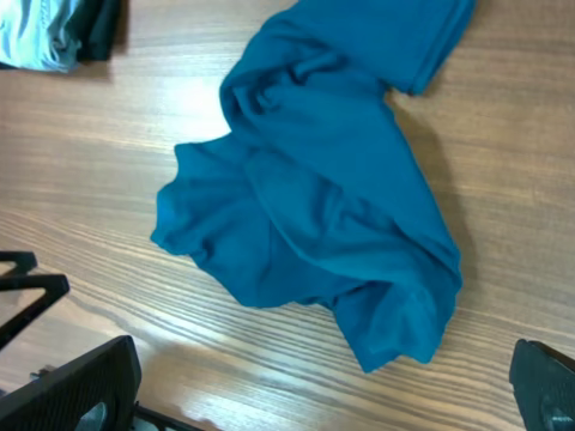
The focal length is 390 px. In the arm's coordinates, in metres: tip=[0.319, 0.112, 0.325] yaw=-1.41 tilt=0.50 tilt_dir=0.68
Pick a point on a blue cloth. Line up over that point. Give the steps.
Blue cloth: at (301, 214)
Going straight down, the gripper lands at: (412, 252)
Offset right in the picture ≈ -0.122 m
Offset up in the picture ≈ 0.035 m
Picture right, in the arm's axes = (cos(yaw), sin(yaw)) = (cos(-1.41), sin(-1.41)) = (0.160, -0.987)
Picture up, in the arm's axes = (-sin(yaw), cos(yaw)) = (0.987, 0.160)
Move = offset right × picture right + offset up × picture up = -0.122 × (0.160, -0.987) + 0.035 × (0.987, 0.160) = (0.015, 0.126) m
Goal = tip + move = (0.319, 0.112) + (0.015, 0.126) = (0.334, 0.238) m
Length of the move = √(0.015² + 0.126²) = 0.127 m
Already lined up (within 0.02 m)? 0.127 ≥ 0.02, so no
